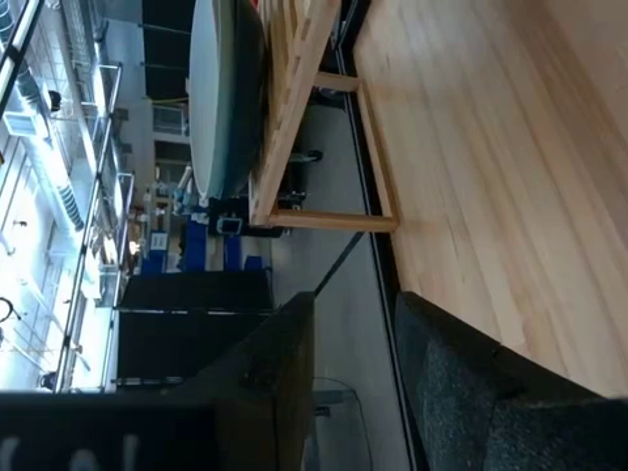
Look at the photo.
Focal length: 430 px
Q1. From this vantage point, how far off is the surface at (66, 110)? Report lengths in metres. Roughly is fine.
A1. Approximately 4.6m

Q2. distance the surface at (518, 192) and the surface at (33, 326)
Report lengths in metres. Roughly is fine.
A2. Approximately 5.2m

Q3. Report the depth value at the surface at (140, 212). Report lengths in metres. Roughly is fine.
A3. Approximately 5.5m

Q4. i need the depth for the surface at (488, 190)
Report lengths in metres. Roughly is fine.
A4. Approximately 0.3m

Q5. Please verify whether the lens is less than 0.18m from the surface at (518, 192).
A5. No

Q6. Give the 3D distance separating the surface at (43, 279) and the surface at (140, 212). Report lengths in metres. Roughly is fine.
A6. Approximately 1.3m

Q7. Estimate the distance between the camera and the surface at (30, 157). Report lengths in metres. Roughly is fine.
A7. Approximately 4.5m

